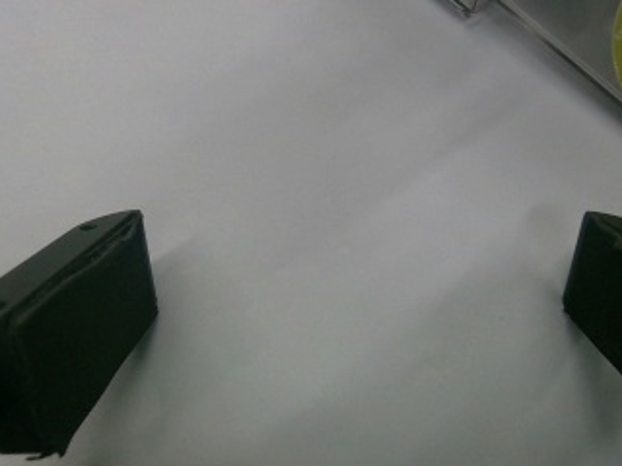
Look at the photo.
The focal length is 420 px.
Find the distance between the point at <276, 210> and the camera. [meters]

0.107 m.

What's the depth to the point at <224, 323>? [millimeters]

97 mm.

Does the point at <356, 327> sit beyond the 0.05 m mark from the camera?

Yes.

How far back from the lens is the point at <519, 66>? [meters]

0.121 m.

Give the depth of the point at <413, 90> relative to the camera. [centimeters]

12.0 cm.

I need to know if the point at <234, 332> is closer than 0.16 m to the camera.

Yes.

